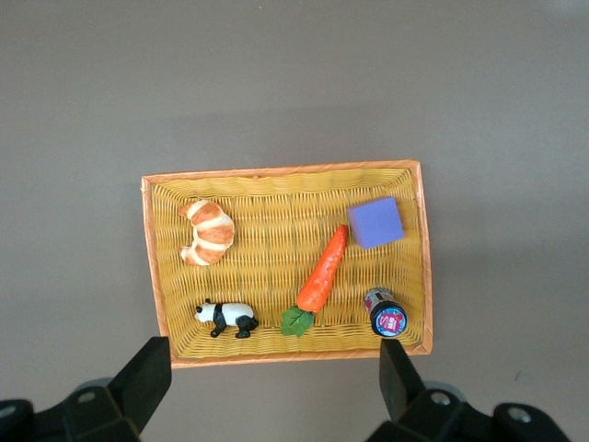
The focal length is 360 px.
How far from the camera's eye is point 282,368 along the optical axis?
1.927ft

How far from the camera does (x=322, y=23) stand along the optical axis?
0.543m

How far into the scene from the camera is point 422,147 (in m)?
0.558

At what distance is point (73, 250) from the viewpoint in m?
0.570

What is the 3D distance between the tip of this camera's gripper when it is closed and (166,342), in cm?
4.9

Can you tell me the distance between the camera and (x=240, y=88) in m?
0.551

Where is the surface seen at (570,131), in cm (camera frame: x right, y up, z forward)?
(42.9, 14.7, 55.6)

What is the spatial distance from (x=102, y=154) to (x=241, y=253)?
26.9 centimetres

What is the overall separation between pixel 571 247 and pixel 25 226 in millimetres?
879

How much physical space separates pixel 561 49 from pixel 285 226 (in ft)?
1.663

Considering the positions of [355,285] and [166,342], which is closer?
[166,342]

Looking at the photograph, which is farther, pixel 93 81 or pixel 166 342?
pixel 93 81

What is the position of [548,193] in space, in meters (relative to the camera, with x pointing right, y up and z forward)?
(0.400, 0.050, 0.564)

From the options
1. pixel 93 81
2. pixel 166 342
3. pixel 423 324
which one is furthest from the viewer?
pixel 93 81

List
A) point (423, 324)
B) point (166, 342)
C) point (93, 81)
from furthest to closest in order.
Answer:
point (93, 81) > point (423, 324) > point (166, 342)

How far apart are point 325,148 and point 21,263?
52.2cm

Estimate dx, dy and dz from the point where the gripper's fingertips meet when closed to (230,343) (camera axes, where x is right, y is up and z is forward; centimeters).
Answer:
(-9.3, -12.1, 38.3)

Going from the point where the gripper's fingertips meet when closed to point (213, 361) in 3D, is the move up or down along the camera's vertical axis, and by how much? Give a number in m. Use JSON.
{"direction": "down", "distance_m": 0.137}

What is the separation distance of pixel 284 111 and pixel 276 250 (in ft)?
0.714

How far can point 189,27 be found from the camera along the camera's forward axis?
0.543 meters

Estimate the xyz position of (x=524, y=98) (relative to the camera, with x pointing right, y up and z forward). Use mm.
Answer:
(354, 198, 552)

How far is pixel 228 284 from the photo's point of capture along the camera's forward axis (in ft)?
1.874

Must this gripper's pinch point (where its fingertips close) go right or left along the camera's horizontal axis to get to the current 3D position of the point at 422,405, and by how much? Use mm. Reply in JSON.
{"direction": "right", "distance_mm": 46}

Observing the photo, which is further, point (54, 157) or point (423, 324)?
point (54, 157)

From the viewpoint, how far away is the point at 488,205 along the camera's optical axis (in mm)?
565

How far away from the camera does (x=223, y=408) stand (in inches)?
23.34

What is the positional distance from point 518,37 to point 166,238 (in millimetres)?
620
